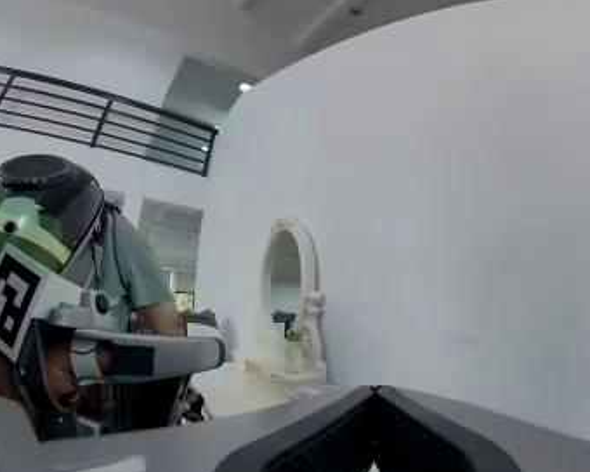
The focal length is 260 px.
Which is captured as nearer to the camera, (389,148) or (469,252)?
(469,252)

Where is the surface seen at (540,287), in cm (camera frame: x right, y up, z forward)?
(57.8, -11.2, 43.7)

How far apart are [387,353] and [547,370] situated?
51.1 cm

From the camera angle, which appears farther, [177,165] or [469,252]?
[177,165]

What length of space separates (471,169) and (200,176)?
380.1cm

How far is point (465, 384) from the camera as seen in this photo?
1.772ft

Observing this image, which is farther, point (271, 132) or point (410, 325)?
point (271, 132)

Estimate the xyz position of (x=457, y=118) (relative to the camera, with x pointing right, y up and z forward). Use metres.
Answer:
(0.514, 0.417, 0.739)

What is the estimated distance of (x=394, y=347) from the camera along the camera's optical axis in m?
0.776

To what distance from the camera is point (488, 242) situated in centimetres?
58.1

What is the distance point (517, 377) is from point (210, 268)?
9.091ft

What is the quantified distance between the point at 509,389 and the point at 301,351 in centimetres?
79.3

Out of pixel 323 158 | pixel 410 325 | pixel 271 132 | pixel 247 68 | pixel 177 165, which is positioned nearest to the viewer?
pixel 410 325

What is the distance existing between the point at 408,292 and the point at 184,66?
6.322 metres

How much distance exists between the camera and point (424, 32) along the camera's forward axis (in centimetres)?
94.9

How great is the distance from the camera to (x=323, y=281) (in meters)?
1.169

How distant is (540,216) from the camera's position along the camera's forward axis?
469 millimetres

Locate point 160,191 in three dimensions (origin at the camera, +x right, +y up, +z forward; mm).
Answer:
(-1818, 603, 3601)

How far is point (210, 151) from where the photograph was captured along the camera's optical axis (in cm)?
403.8

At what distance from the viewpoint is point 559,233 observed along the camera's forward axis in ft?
1.381

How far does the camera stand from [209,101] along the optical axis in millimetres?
5911

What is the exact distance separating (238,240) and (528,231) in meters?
2.015

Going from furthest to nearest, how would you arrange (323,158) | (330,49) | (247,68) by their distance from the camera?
(247,68) > (330,49) > (323,158)
